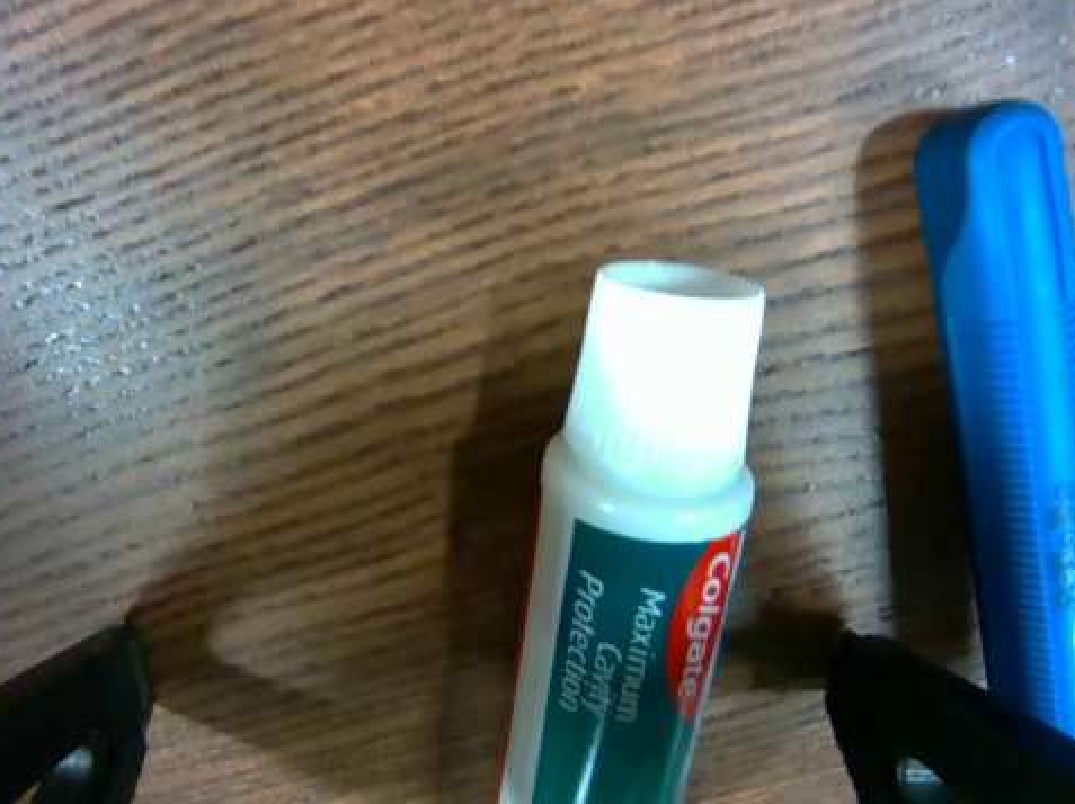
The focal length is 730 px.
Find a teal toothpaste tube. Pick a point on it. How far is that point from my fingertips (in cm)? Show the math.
Where the fingertips would meet: at (505, 665), depth ≈ 9.5 cm
Teal toothpaste tube: at (645, 503), depth ≈ 6.7 cm
Ahead = object depth - fingertip depth = 6.7 - 9.5 = -2.8 cm
Right of the fingertips ≈ 1.3 cm
Down from the fingertips ≈ -2.5 cm
Total distance = sqrt(ahead^2 + right^2 + down^2) = sqrt((-2.8)^2 + 1.3^2 + (-2.5)^2) = 4.0 cm
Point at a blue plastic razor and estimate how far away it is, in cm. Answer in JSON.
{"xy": [992, 181], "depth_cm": 6.8}
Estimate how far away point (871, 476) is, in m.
0.09
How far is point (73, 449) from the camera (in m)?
0.09
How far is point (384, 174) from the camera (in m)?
0.08
